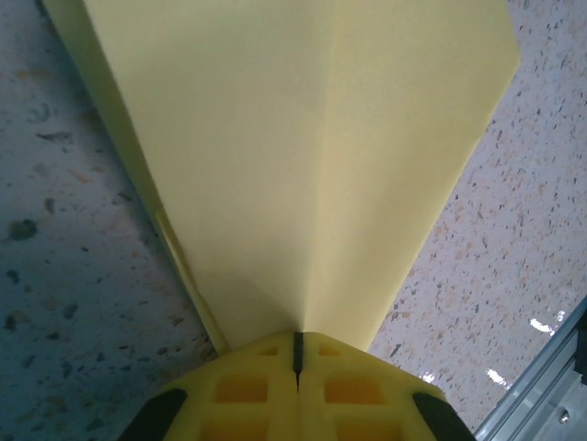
1. Along the viewing direction, how far away is the spot at pixel (110,321), in m? Number only.
0.067
2. Which is farther away in this picture, the speckled table at pixel (514,258) or the paper plane at pixel (303,156)?
speckled table
3. Depth estimate for the spot at pixel (277,228), please. Answer in m. Number only.
0.079
4. How far apart, point to point, are the speckled table at pixel (514,258) and the spot at pixel (110,321), in m? Number only.
0.158
5. depth from camera for the spot at pixel (328,168)
Answer in m. Number only.
0.084
